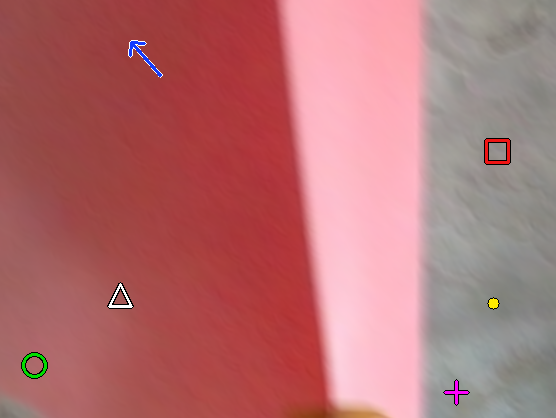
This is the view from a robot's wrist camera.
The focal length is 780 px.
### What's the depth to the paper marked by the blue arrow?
8.7 centimeters

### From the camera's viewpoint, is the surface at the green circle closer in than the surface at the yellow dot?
Yes

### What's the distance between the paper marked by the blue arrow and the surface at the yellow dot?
17.8 centimeters

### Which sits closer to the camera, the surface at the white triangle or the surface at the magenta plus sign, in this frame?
The surface at the white triangle

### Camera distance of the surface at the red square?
20.9 centimeters

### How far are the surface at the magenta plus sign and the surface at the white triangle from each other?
16.2 centimeters

